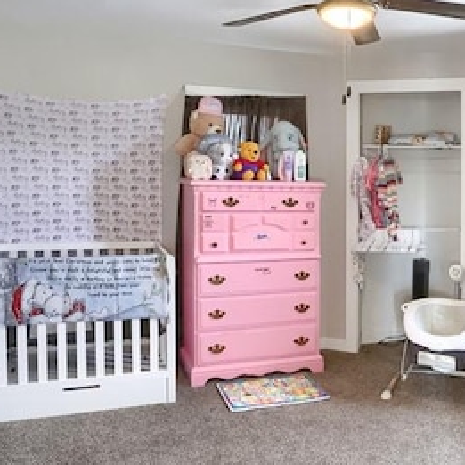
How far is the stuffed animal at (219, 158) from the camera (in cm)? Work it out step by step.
Opposite edges: (216, 130), (216, 179)
Real size ≈ 30.5 cm
Size in the image = 179 - 130 = 49 px
Focal length ≈ 580 px
Depth = focal length × real size / size in the image = 580 × 30.5 / 49 = 361.0 cm
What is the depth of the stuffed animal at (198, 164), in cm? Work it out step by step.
Opposite edges: (182, 166), (214, 166)
Real size ≈ 20.1 cm
Size in the image = 214 - 182 = 32 px
Depth = focal length × real size / size in the image = 580 × 20.1 / 32 = 364.3 cm
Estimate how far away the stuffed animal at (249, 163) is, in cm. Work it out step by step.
Opposite edges: (249, 140), (249, 180)
Real size ≈ 25.9 cm
Size in the image = 180 - 140 = 40 px
Depth = focal length × real size / size in the image = 580 × 25.9 / 40 = 375.6 cm
